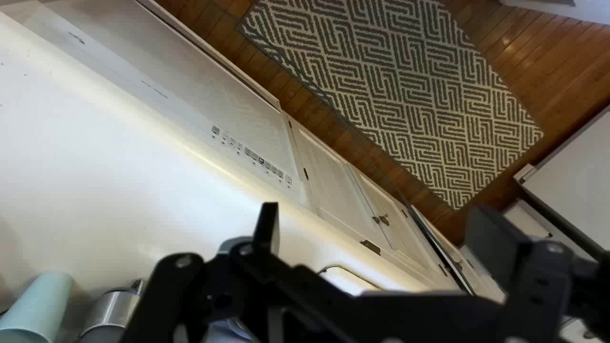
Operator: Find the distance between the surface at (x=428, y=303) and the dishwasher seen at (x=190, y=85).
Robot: 820 millimeters
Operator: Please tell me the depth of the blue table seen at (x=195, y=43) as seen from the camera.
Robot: Not in frame
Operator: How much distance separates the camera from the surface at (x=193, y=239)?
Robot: 609 millimeters
